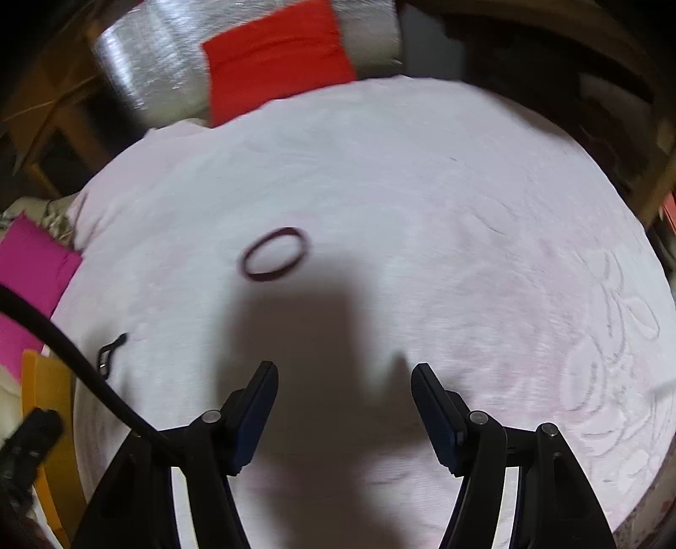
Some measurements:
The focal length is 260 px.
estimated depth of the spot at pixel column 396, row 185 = 213 mm.
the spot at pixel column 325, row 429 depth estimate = 134 mm.
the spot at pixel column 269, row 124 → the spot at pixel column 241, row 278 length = 318 mm.
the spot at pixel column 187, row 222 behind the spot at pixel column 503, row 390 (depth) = 132 mm.
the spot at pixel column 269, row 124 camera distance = 352 mm.
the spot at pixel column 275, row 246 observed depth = 202 mm.
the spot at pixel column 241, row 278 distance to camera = 195 mm.
